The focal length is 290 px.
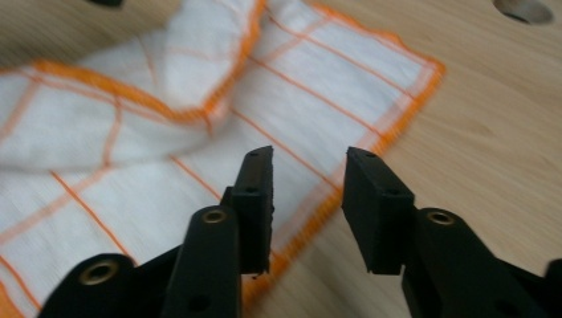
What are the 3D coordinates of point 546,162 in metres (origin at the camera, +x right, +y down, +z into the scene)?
(0.151, 0.001, 0.162)

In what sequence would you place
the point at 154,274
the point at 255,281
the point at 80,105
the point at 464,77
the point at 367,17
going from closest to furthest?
the point at 154,274
the point at 255,281
the point at 80,105
the point at 464,77
the point at 367,17

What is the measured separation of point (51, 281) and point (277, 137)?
0.121 metres

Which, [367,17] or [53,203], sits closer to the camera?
[53,203]

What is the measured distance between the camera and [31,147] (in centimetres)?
14.9

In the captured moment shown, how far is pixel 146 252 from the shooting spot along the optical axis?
125 mm

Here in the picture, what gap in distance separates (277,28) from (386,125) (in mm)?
112

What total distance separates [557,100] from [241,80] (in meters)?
0.208

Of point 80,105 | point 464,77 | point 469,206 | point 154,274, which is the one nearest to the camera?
point 154,274

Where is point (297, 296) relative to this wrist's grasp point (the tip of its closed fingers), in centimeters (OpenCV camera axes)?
(-0.2, 4.8, 0.7)

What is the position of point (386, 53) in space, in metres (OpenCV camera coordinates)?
(0.077, -0.077, 0.207)

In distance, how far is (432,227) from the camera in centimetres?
6.5

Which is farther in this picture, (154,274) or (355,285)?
(355,285)

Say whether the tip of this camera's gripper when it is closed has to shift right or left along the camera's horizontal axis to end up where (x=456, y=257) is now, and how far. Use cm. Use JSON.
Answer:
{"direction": "right", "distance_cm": 2.6}

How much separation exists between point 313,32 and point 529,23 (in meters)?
0.184

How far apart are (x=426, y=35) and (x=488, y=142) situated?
102 millimetres

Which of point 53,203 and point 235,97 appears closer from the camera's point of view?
point 53,203

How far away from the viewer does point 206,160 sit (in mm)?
152

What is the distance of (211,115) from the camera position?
0.537 feet

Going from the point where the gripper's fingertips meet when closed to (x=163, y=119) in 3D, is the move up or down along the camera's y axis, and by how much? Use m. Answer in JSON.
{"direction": "up", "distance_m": 0.030}

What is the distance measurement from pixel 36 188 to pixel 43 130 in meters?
0.036

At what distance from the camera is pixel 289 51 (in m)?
0.203

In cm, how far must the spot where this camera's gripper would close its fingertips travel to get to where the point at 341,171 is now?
4.6

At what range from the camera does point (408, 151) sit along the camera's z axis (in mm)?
161

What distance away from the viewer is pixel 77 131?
0.158 metres

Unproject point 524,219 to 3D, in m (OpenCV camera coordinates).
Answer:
(0.122, 0.030, 0.142)

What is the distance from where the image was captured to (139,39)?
20.4 cm
